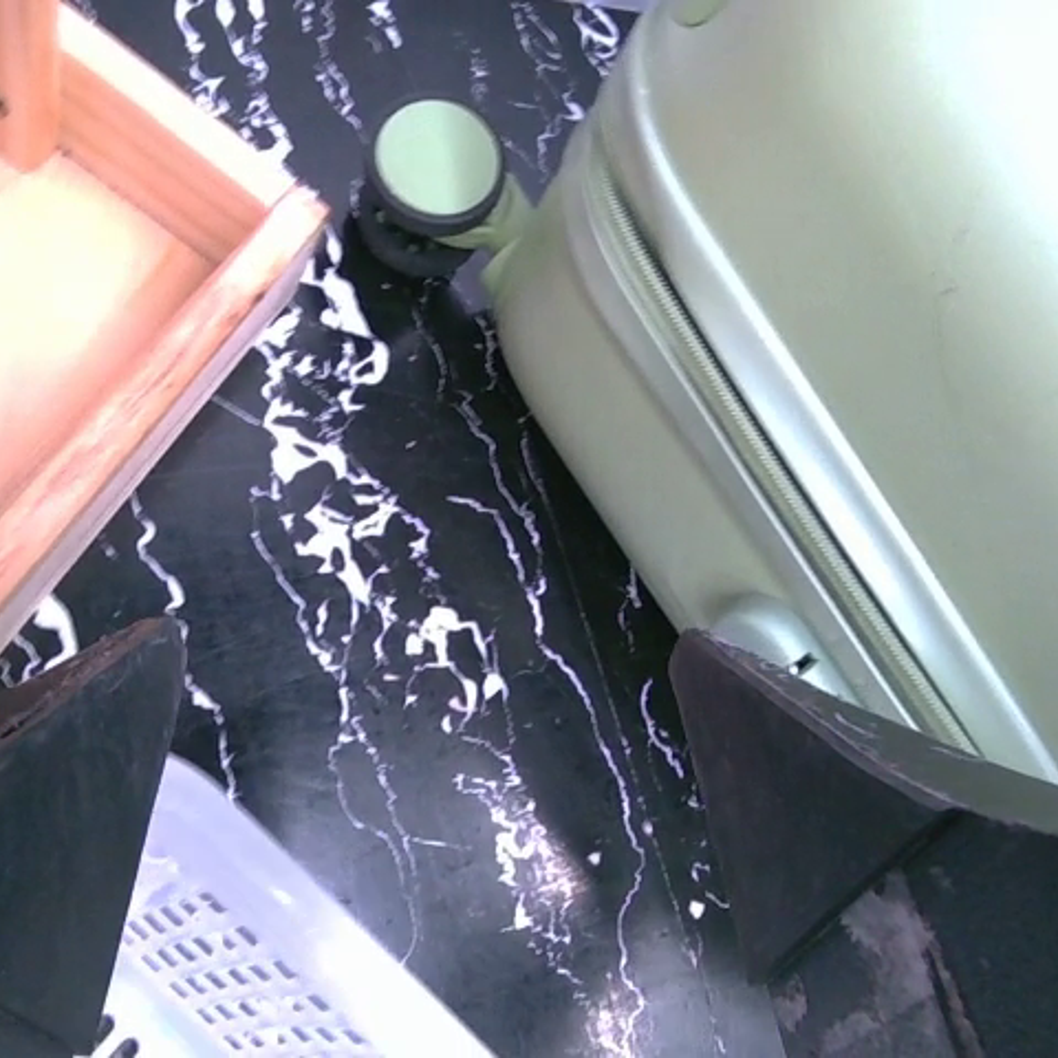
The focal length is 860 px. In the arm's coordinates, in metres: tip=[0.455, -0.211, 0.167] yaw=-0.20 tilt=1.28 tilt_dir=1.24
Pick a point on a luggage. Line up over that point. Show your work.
Luggage: pixel (882, 285)
Spot straight below the gripper: (248, 755)
Offset right in the image ~ 0.110 m
Offset up in the image ~ 0.100 m
Image right, in the arm's axes = (cos(yaw), sin(yaw)) = (cos(-0.20), sin(-0.20)) = (0.980, -0.199)
Image up, in the arm's axes = (-sin(yaw), cos(yaw)) = (0.199, 0.980)
Move = offset right * image right + offset up * image up = 0.110 * (0.980, -0.199) + 0.100 * (0.199, 0.980) = (0.128, 0.076) m
Goal = tip + move = (0.455, -0.211) + (0.128, 0.076) = (0.583, -0.135) m
Length of the move = sqrt(0.128**2 + 0.076**2) = 0.149 m
Lined up before the move (within 0.02 m)? 0.149 >= 0.02, so no
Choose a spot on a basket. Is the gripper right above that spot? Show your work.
Basket: pixel (287, 970)
Spot straight below the gripper: (248, 755)
Offset right in the image ~ -0.006 m (measured in the arm's xy plane; from this camera angle, the point appears right of the landing spot)
Offset up in the image ~ -0.054 m
Image right, in the arm's axes = (cos(yaw), sin(yaw)) = (cos(-0.20), sin(-0.20)) = (0.980, -0.199)
Image up, in the arm's axes = (-sin(yaw), cos(yaw)) = (0.199, 0.980)
Move = offset right * image right + offset up * image up = -0.006 * (0.980, -0.199) + (-0.054) * (0.199, 0.980) = (-0.017, -0.052) m
Goal = tip + move = (0.455, -0.211) + (-0.017, -0.052) = (0.438, -0.263) m
Length of the move = sqrt((-0.017)**2 + (-0.052)**2) = 0.055 m
Lined up (within 0.02 m)? 0.055 >= 0.02, so no
